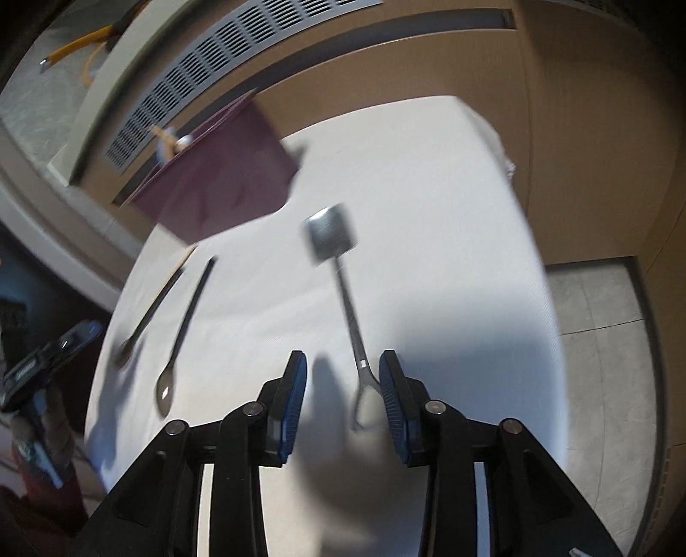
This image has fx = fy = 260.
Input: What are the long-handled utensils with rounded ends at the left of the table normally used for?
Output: Stirring, scooping or eating food
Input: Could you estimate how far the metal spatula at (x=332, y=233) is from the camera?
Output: roughly 185 millimeters
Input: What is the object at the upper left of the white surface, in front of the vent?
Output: A purple container
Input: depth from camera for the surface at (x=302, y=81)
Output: roughly 257 millimeters
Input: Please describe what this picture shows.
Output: A black two-fingered gripper is positioned over a white-covered table holding a metal spatula-like utensil, two dark-handled spoons and a purple container.
